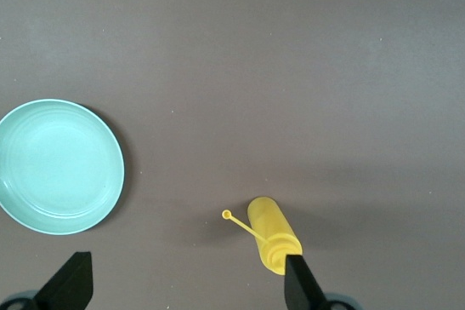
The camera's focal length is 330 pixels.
- end effector advance needed to reach the mint-green plate at (x=54, y=161) (cm): 32.6
- forward fingertip travel left to the yellow squeeze bottle at (x=272, y=231) (cm): 19.9
- the mint-green plate at (x=54, y=161) left-right relation to gripper: left
- the yellow squeeze bottle at (x=272, y=231) horizontal side vs hand: right
